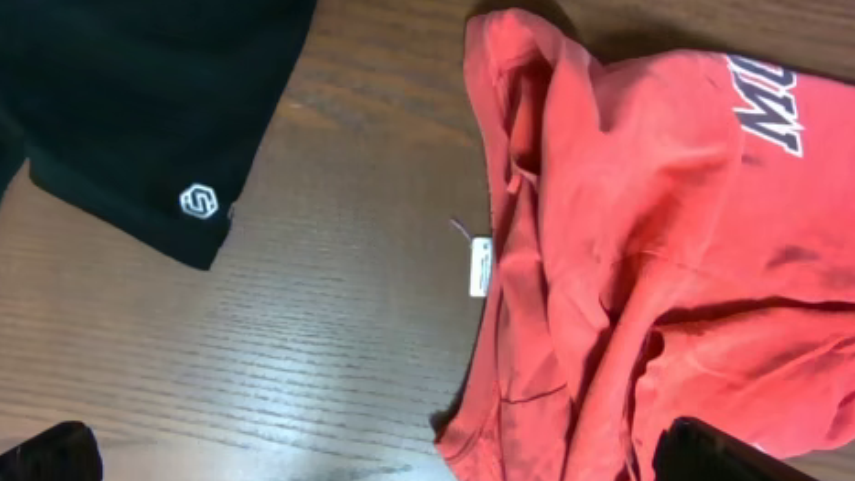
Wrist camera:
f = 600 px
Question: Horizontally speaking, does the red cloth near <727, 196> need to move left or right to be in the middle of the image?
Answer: left

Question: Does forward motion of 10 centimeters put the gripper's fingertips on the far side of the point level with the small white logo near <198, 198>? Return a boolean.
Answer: False

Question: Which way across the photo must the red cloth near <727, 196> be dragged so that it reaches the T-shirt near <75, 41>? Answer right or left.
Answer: left

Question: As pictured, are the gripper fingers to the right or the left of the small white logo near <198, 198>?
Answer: right

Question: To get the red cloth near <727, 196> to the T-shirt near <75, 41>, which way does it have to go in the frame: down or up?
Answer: up

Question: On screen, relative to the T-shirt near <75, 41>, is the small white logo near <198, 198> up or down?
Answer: down

